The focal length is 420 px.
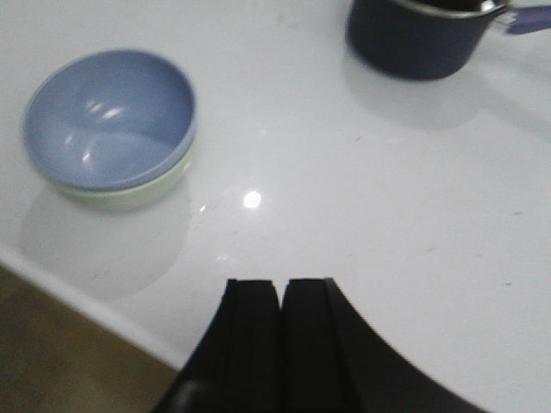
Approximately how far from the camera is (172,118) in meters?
0.386

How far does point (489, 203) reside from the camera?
417mm

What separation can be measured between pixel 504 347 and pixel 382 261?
4.40 inches

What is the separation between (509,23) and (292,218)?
331 millimetres

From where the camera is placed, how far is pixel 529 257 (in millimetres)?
387

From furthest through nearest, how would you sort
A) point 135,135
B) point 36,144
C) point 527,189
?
point 527,189 > point 135,135 > point 36,144

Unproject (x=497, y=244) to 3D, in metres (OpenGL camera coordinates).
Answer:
(0.205, -0.044, -0.391)

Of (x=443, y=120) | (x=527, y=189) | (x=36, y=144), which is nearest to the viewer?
(x=36, y=144)

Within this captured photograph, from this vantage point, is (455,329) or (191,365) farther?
(455,329)

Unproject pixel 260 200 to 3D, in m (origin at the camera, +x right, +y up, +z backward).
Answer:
(-0.012, -0.003, -0.396)

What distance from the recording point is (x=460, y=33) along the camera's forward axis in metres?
0.453

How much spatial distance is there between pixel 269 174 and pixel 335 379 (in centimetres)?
33.9

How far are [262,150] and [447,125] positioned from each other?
211mm

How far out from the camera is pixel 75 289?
33.6cm

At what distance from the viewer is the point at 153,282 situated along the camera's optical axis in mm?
343

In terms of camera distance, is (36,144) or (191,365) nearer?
(191,365)

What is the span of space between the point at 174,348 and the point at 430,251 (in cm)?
23.2

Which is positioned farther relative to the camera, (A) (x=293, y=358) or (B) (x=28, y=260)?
(B) (x=28, y=260)

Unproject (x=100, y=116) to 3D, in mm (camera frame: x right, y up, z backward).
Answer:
(-158, 73, -391)

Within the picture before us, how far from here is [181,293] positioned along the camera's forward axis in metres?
0.340

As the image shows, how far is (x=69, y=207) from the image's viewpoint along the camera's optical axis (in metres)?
0.374

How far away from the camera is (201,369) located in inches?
3.08

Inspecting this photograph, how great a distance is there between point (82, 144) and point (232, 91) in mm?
171
